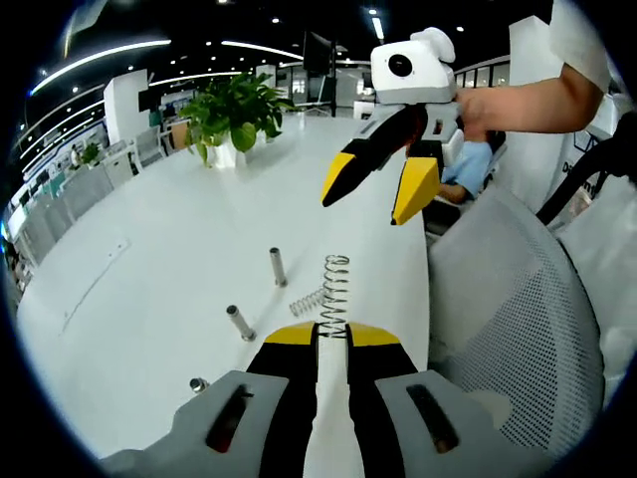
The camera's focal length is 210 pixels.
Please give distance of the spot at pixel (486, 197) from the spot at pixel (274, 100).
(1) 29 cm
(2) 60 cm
(2)
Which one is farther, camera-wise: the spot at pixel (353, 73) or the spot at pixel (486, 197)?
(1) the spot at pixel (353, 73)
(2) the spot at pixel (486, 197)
(1)
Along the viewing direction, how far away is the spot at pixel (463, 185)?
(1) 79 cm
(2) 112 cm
(1)
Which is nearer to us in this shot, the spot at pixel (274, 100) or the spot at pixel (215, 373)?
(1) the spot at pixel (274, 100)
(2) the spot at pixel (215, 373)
(2)
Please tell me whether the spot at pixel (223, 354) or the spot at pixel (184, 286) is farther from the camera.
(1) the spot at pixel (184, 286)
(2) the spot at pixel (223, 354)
(1)
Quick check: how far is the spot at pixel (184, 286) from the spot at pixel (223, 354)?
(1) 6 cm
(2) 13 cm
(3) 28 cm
(2)
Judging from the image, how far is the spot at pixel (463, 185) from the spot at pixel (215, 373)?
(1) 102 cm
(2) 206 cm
(1)
